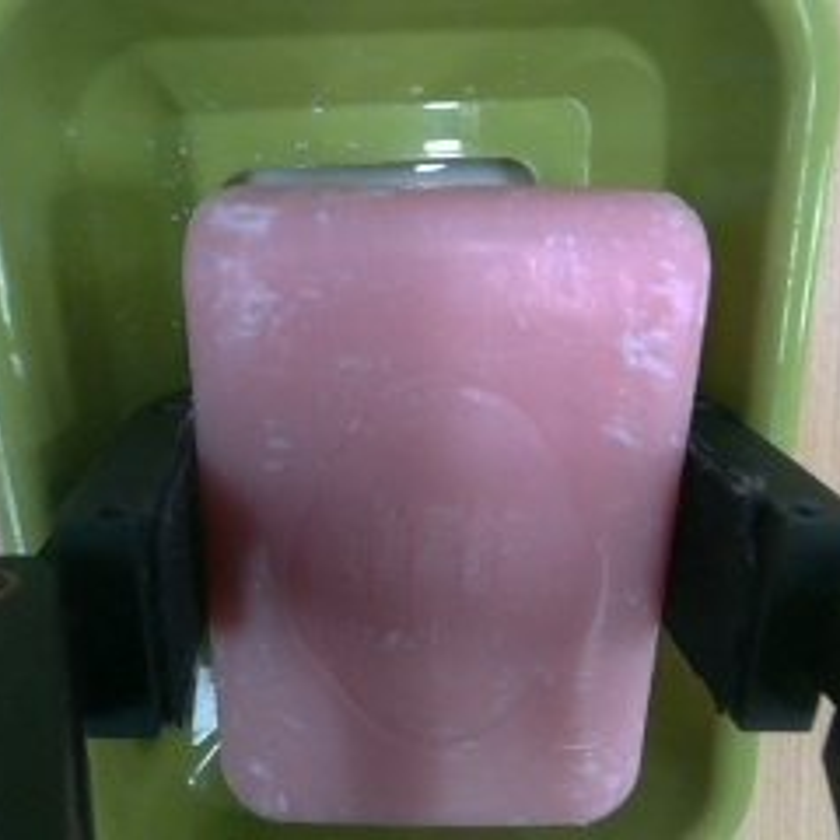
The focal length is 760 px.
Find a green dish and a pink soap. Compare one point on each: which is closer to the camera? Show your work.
Green dish: at (642, 106), depth ~ 9.8 cm
Pink soap: at (446, 334), depth ~ 6.5 cm
Depths: 6.5 < 9.8
Answer: pink soap
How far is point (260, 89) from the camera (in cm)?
10.0
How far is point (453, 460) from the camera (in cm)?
6.7
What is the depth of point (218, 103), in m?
0.100
